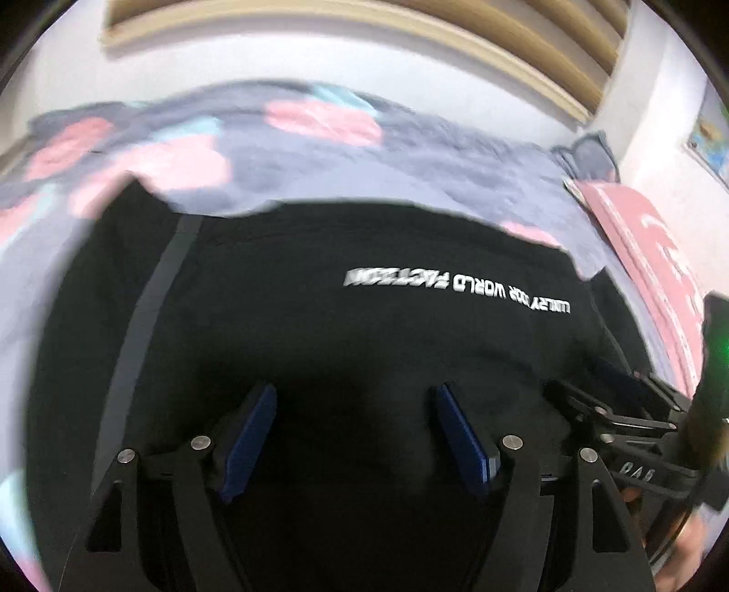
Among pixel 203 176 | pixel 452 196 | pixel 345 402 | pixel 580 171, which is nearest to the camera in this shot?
pixel 345 402

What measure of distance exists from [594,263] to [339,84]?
650mm

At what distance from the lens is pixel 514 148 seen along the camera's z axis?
0.55m

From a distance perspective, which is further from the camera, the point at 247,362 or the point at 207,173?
the point at 207,173

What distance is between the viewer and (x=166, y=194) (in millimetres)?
231

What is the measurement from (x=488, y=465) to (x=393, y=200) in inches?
11.73

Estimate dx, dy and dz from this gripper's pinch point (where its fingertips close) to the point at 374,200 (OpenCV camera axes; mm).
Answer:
(17, -160, 168)

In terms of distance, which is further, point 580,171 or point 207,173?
point 580,171

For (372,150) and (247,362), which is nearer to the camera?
(247,362)

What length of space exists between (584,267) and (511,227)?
16.2 centimetres

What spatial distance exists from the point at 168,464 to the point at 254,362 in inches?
2.54

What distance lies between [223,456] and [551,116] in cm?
99.3

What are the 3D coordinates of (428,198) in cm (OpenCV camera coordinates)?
(8.7, -14.4, 33.2)

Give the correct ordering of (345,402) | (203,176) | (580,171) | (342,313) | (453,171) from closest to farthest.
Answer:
(345,402) < (342,313) < (203,176) < (453,171) < (580,171)

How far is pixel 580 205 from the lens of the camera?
1.709 feet

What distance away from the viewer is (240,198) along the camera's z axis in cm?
26.0

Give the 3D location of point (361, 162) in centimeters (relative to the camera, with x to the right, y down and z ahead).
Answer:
(0.2, -20.8, 35.5)

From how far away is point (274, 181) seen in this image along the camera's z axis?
0.943 feet

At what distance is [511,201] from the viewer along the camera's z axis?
16.22 inches

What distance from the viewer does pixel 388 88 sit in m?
0.51

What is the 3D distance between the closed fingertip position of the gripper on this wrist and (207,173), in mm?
300

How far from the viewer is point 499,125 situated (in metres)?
0.59

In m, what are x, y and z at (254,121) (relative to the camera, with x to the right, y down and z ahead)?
(-0.175, -0.318, 0.369)

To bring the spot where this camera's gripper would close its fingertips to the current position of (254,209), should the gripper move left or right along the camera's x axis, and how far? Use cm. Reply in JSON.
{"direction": "left", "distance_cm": 10.4}

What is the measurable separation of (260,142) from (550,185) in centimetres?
63.5

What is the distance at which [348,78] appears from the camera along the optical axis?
474 mm

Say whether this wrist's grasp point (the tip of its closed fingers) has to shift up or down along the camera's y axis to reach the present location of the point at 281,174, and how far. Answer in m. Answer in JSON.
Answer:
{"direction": "up", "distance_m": 0.197}
